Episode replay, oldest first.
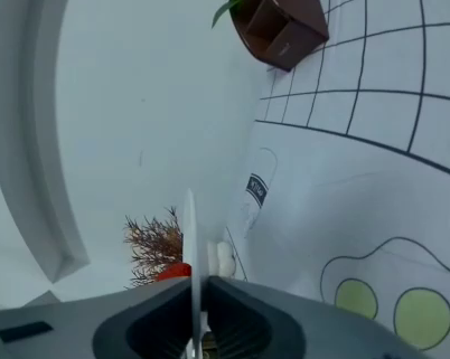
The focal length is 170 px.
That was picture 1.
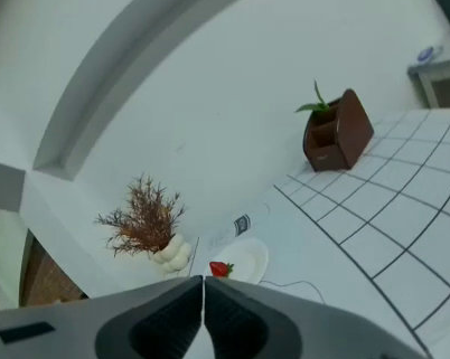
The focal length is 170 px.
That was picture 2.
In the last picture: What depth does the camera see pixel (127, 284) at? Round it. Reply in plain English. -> 24 inches, roughly.
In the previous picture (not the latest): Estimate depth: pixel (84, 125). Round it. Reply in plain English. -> Pixel (84, 125) sits about 15 inches away.
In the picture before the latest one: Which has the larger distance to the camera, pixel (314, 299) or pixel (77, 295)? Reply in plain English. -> Pixel (77, 295) is more distant.
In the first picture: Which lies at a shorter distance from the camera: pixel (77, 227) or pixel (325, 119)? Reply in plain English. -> Pixel (325, 119) sits closer.
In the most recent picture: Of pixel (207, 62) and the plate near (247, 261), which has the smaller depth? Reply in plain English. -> Going with the plate near (247, 261).
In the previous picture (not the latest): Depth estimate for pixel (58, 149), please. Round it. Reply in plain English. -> It's about 15 inches away.
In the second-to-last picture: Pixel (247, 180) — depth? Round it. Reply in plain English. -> About 15 inches from the camera.
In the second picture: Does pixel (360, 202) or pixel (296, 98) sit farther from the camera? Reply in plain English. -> The farther one is pixel (296, 98).
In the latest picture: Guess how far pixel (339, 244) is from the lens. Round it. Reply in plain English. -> Somewhere near 8 inches.
